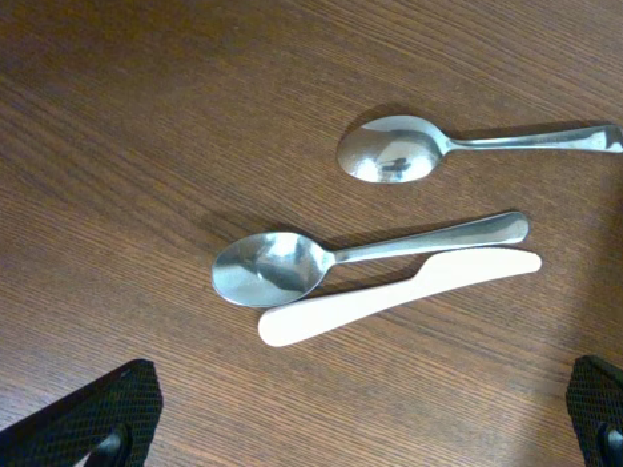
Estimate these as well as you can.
Determine if the end effector, advanced 81 mm along its pointing direction, would still be short of the spoon @ (x=394, y=149). yep
To center the gripper on the white knife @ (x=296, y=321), go left or right? left
Which direction, left or right, aligns the end effector with the spoon @ (x=394, y=149)? right
i need the depth for the white knife
Report lengths in millimetres. Number only. 247
